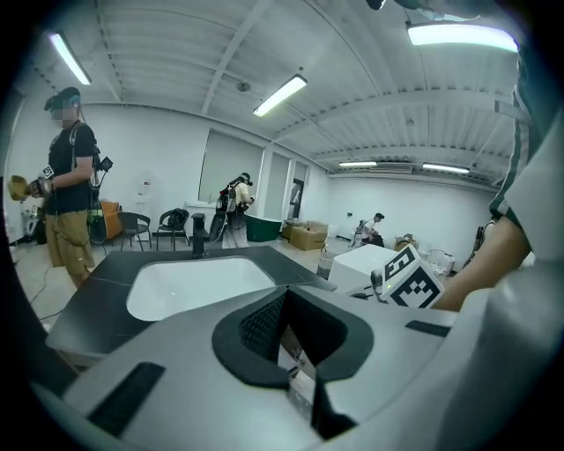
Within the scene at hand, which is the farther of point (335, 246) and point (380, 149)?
point (335, 246)

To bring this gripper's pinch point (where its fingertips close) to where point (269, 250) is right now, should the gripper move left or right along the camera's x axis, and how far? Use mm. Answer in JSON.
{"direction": "left", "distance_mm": 91}

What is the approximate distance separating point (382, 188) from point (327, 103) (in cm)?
336.6

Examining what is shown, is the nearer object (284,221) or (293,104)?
(293,104)

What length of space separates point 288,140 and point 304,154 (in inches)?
29.60

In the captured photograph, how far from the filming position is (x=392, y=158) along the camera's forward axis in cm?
297.6

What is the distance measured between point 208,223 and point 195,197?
724mm

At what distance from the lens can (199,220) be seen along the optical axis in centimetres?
48.2

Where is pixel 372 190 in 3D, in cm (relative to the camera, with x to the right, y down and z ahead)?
(306.4, -115.4, 405.7)

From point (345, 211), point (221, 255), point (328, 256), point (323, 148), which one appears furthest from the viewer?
point (345, 211)

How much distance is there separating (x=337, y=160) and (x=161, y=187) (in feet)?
16.803

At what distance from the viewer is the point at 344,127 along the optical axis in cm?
240.4

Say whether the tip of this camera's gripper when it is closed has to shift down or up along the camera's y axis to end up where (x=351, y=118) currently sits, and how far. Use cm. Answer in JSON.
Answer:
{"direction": "up", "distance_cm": 213.9}

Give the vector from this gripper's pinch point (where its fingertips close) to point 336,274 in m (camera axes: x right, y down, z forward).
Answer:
(0.525, 0.464, 1.150)

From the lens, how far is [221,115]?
2320 millimetres

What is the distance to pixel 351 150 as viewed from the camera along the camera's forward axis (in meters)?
3.318

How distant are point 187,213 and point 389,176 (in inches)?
210.75

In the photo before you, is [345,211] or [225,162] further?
[345,211]

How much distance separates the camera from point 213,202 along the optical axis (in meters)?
2.973

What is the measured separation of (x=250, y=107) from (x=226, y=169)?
1536 mm

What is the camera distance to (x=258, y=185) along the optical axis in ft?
11.954

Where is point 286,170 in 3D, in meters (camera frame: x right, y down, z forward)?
(0.094, -1.745, 4.157)

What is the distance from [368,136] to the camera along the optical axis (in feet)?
7.981

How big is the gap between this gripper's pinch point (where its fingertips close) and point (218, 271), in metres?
0.505

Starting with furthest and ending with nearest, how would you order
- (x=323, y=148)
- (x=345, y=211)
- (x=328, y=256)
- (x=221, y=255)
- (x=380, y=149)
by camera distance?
(x=345, y=211), (x=323, y=148), (x=380, y=149), (x=328, y=256), (x=221, y=255)

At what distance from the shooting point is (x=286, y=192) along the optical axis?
14.013 ft

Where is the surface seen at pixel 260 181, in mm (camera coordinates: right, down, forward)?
(-660, -1182, 3608)
